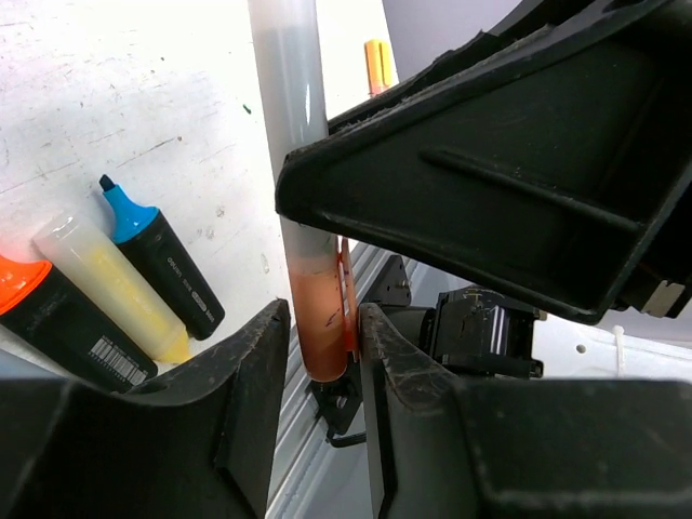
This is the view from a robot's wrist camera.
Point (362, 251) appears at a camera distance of four hundred thirty-six millimetres.
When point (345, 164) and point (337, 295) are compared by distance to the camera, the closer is point (345, 164).
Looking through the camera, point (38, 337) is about one hundred sixty-one millimetres away.
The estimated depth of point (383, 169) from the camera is ninety-five millimetres.
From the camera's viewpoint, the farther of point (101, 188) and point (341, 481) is point (341, 481).
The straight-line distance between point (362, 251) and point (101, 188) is two hundred seventy-seven millimetres.
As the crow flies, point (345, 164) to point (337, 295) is thirty-nine millimetres.
